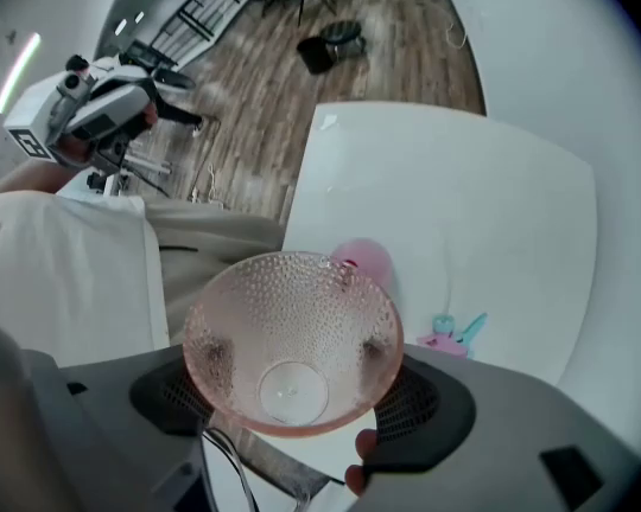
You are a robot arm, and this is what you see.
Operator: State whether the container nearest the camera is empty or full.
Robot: It looks empty.
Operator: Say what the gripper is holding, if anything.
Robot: The gripper is holding a translucent pink, dimpled cup or bowl.
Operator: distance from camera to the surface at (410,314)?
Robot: 0.9 ft
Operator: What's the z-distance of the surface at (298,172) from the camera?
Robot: 4.0 ft
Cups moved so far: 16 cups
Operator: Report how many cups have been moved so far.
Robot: 16 cups
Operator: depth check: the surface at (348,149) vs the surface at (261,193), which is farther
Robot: The surface at (261,193)
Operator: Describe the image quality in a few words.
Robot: Wide-angle distortion, slightly soft focus.
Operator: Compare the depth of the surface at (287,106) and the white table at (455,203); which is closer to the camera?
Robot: The white table at (455,203)
